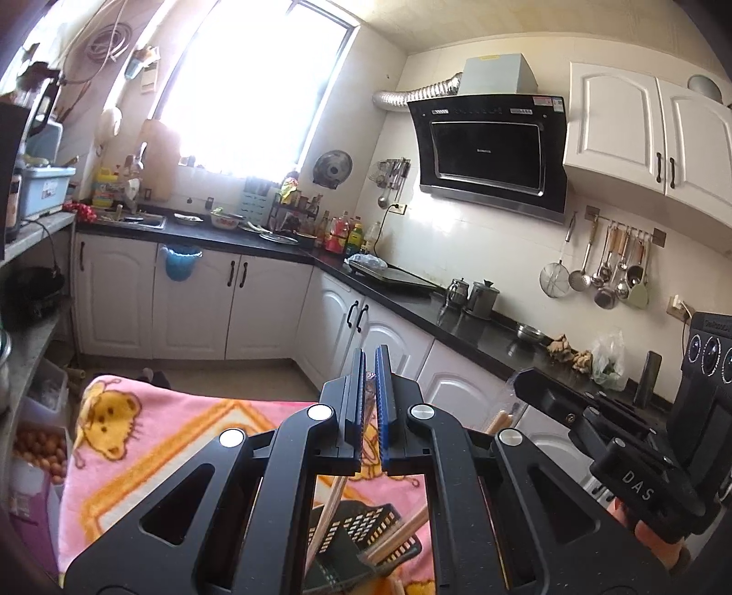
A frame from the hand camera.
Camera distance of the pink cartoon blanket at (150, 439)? 318 millimeters
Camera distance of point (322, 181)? 1901 millimeters
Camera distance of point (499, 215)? 1317 millimeters
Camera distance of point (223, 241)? 1160 millimeters
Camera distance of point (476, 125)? 1122 millimeters
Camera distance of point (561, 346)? 902 millimeters
